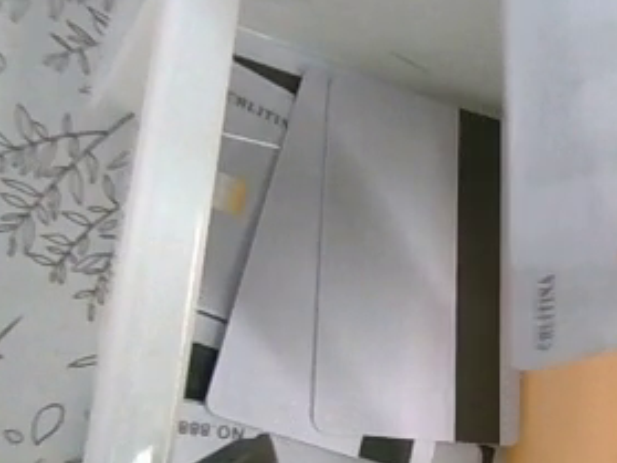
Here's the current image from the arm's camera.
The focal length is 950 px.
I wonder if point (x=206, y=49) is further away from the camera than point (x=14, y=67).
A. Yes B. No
B.
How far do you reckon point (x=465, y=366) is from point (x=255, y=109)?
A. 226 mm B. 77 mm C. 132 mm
B.
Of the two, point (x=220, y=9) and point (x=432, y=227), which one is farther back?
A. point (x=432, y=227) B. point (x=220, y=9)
A.
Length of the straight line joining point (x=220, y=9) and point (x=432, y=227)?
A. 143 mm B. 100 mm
B.
